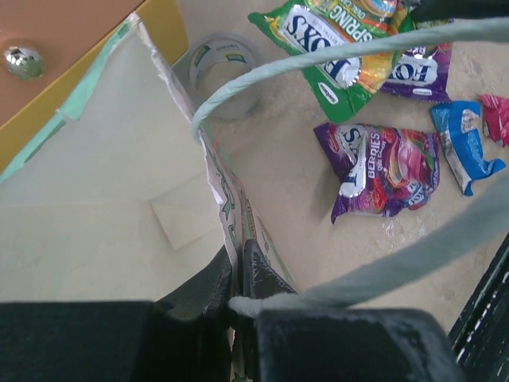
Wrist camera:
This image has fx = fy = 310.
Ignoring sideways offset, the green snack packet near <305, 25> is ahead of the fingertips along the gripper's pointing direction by 0.201 m.
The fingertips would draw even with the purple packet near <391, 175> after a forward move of 0.158 m.
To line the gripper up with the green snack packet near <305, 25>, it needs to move 0.049 m to the right.
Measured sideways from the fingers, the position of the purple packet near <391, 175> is 0.154 m to the right.
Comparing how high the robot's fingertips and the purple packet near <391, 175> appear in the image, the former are lower.
